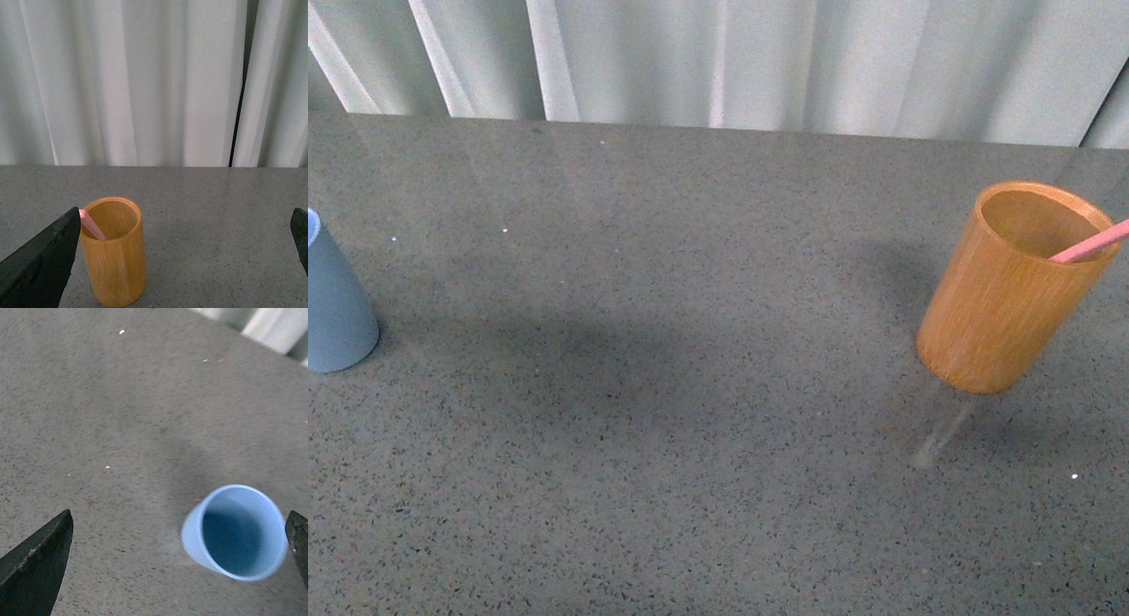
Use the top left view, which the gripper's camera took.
Input: If I want the jaws centered on the holder at (113, 254) vertically in the wrist view, how far up or down do I go, in inches? Reply in plain English.
Output: Nudge it 6.5 inches down.
Input: If I want the jaws centered on the chopstick at (91, 225) vertically in the wrist view, how far up or down do I go, in inches? Reply in plain English.
Output: Nudge it 4.1 inches down.
Input: Distance the end effector must still advance to draw level with the chopstick at (91, 225), in inches? Reply in plain English.
Output: Looks like 3.8 inches.
Input: Is the holder at (113, 254) on the left or right of the gripper as seen in the photo? Reply in plain English.
Output: Going by the photo, left.
Input: How far is it, along the gripper's heading, from the fingertips to the holder at (113, 254), in inches? Reply in plain English.
Output: That'd be 4.5 inches.
Input: State the lateral offset of the chopstick at (91, 225) with respect to the gripper tips. (in inches) Reply in plain English.
Output: 2.8 inches to the left or so.
